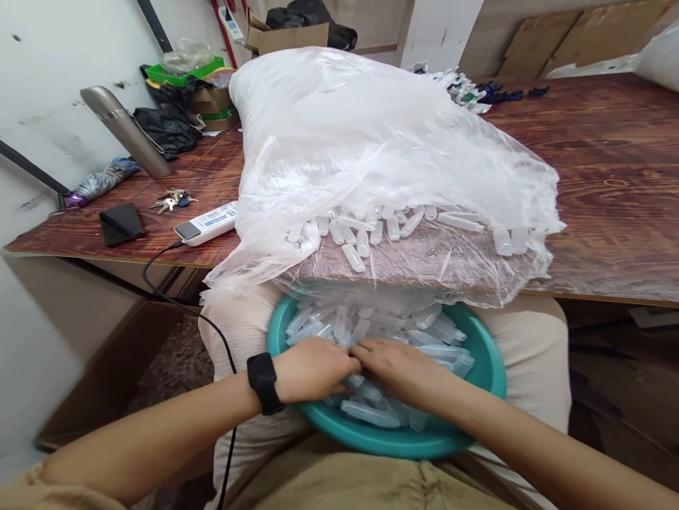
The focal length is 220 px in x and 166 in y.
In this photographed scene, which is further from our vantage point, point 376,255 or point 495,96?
point 495,96

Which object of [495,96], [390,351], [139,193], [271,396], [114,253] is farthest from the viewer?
[495,96]

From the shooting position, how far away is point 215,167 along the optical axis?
58.6cm

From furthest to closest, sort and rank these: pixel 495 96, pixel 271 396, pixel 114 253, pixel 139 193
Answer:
pixel 495 96 → pixel 139 193 → pixel 114 253 → pixel 271 396

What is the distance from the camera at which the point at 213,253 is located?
14.17 inches

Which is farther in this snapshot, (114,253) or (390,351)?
(114,253)

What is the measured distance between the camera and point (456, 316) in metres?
0.382

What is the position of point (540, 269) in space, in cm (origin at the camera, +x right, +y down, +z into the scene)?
(24.1, 2.3, 32.8)

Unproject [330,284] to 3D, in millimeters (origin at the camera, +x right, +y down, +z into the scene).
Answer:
(-15, 57, 340)

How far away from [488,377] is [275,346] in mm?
262

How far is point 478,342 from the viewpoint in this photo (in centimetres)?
34.8

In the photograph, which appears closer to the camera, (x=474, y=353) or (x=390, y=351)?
(x=390, y=351)

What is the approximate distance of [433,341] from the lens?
36.7 cm

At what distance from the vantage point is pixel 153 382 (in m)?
0.740

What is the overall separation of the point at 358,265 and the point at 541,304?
271mm

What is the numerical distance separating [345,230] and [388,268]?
0.369ft

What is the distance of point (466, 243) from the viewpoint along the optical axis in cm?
39.0

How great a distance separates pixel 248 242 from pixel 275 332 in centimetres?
17.7

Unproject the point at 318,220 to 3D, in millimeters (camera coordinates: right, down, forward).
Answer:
(-40, -86, 413)

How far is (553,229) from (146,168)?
0.860m

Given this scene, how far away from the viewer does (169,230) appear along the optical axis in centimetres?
39.4

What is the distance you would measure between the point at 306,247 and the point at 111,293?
783 mm

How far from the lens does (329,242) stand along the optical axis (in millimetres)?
382
